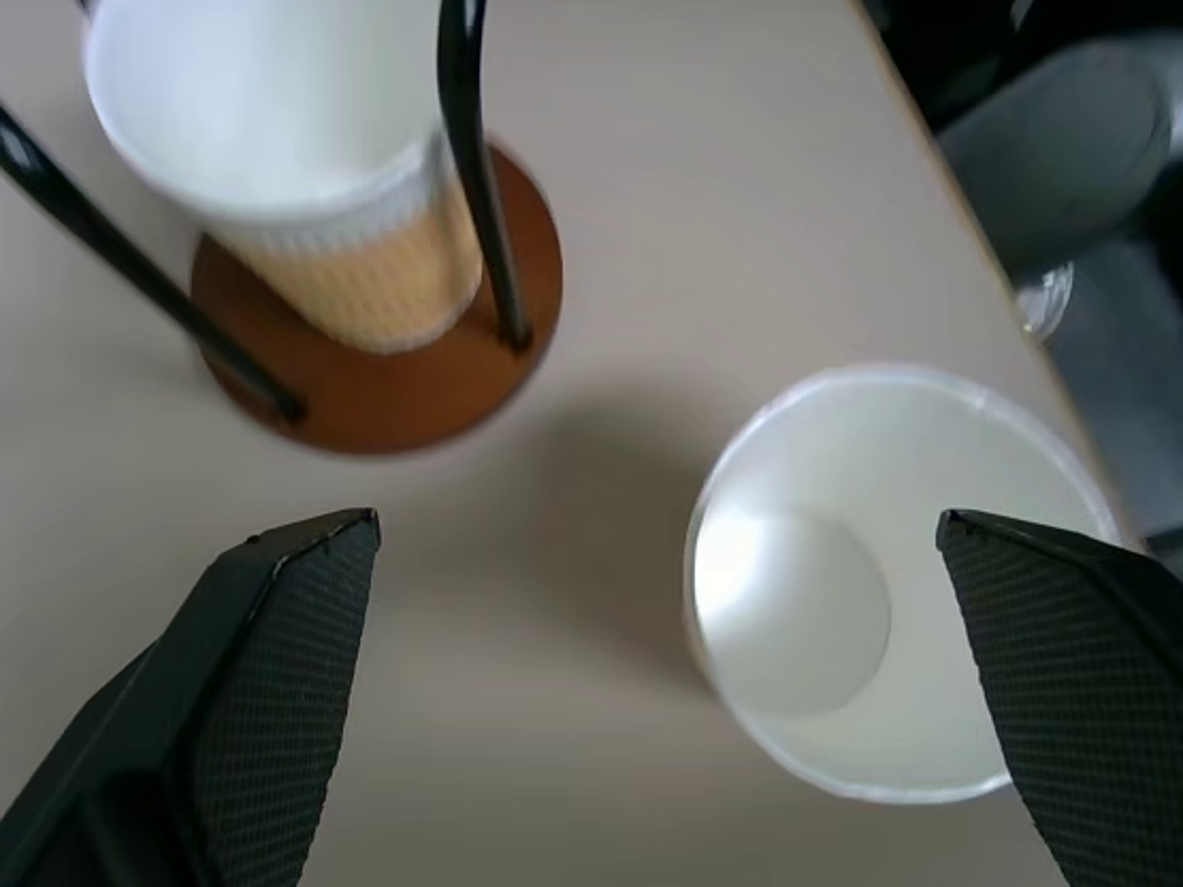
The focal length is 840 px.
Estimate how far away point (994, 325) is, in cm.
24.1
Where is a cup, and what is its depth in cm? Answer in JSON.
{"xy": [265, 86], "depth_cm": 18.9}
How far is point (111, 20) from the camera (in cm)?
15.5
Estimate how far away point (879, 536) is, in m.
0.22
